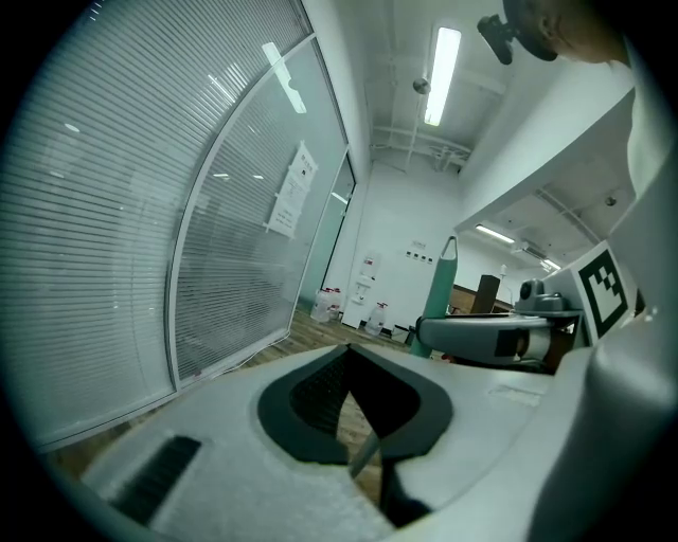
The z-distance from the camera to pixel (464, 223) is two hundred seventeen centimetres.
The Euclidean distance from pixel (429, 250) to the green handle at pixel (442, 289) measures two hundred eighty-one centimetres.
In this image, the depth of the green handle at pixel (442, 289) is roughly thirteen centimetres.
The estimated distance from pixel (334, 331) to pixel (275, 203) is one hundred seventy-nine centimetres.
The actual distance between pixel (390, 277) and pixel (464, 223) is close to one hundred fifty-two centimetres.
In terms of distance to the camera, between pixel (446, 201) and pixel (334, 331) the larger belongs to pixel (446, 201).
